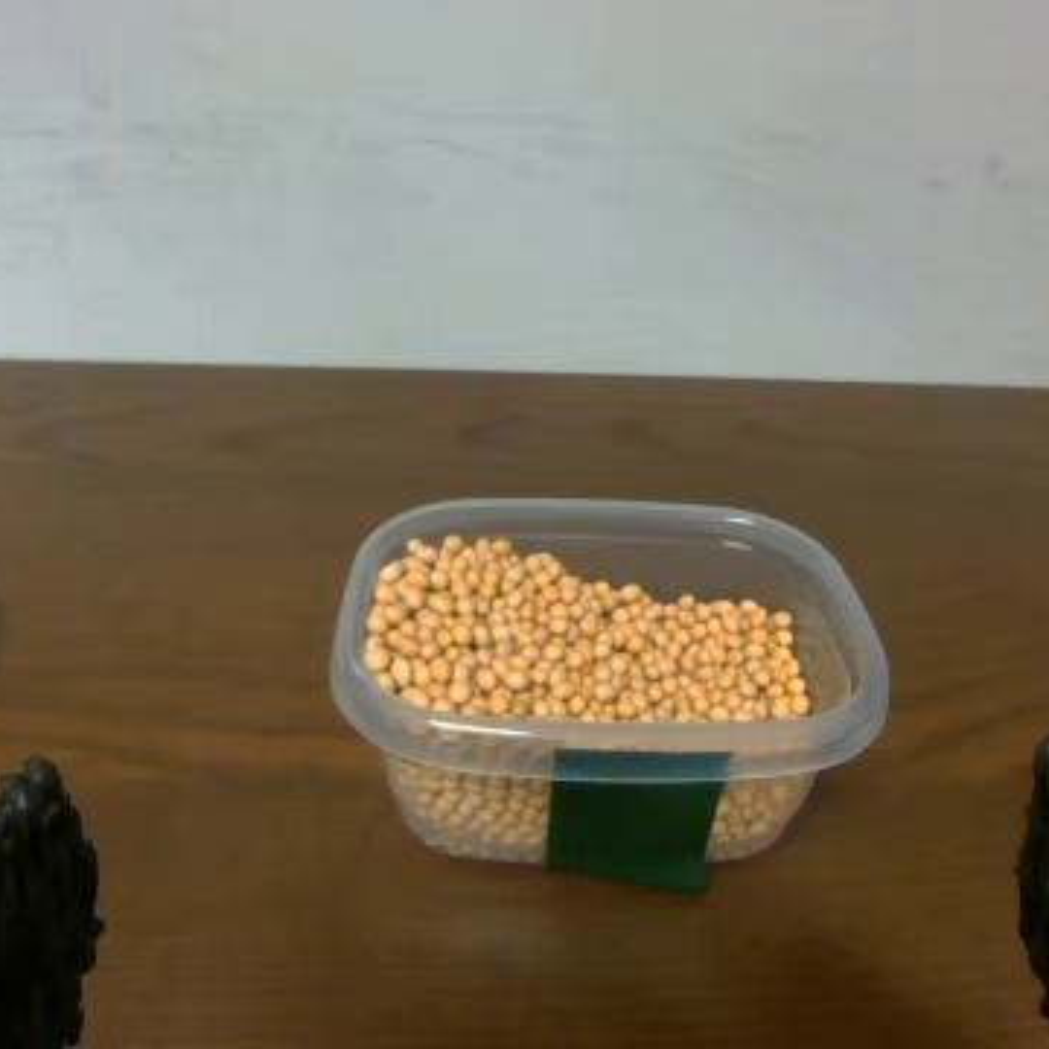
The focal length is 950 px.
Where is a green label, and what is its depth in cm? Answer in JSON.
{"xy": [630, 820], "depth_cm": 26.8}
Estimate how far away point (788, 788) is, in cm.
26.7
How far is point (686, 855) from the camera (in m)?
0.281
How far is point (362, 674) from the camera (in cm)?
25.1
